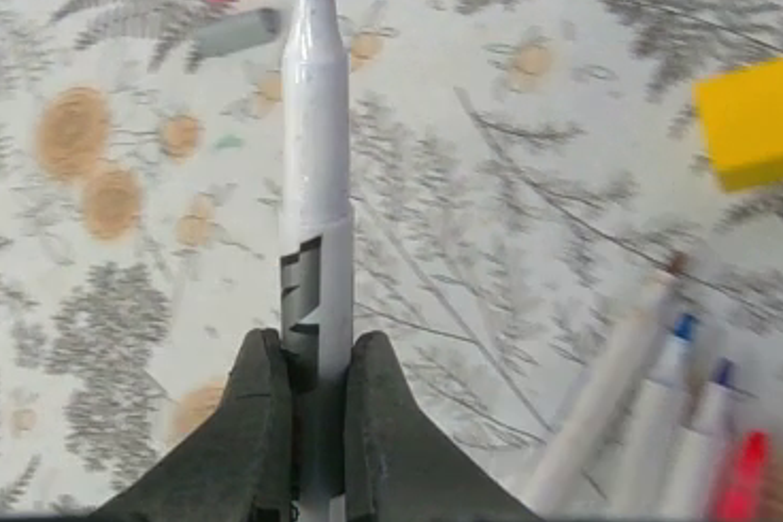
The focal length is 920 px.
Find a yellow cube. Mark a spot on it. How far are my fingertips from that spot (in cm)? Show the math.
Where the fingertips would meet: pixel (320, 352), depth ~ 14.9 cm
Yellow cube: pixel (752, 105), depth ~ 23.2 cm
Forward = object depth - fingertip depth = 23.2 - 14.9 = 8.3 cm
Right of the fingertips ~ 10.9 cm
Down from the fingertips ~ -5.2 cm
Distance = sqrt(forward**2 + right**2 + down**2) = sqrt(8.3**2 + 10.9**2 + (-5.2)**2) = 14.7 cm
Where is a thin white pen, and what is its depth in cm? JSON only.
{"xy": [313, 67], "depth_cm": 11.8}
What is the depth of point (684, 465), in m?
0.235
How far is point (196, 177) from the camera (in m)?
0.345
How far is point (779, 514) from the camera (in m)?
0.232
